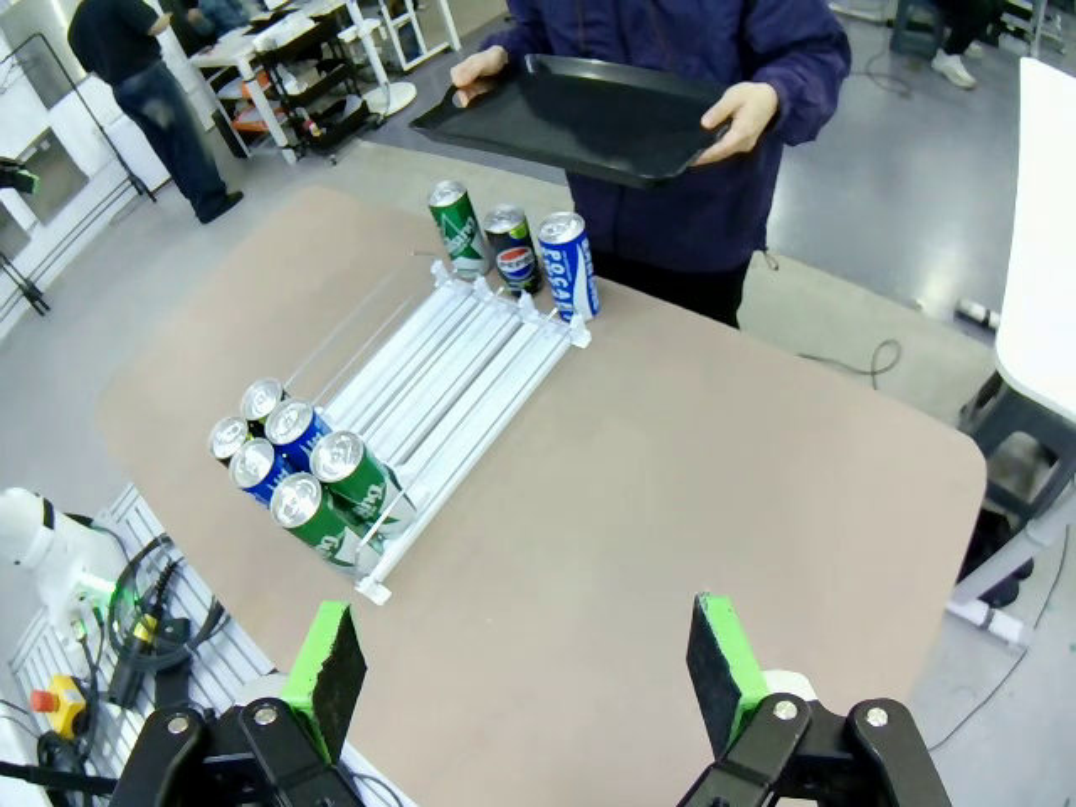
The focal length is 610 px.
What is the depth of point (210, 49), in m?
2.534
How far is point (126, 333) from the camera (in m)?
2.464
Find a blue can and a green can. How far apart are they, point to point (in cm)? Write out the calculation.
Blue can: pixel (562, 234), depth: about 62.1 cm
Green can: pixel (449, 202), depth: about 70.0 cm
Difference in the image plane: about 14.8 cm
Depth difference = 70.0 - 62.1 = 7.9 cm
Distance = sqrt(difference in the image plane^2 + depth difference^2) = sqrt(14.8^2 + 7.9^2) = 16.8 cm
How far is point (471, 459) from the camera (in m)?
0.641
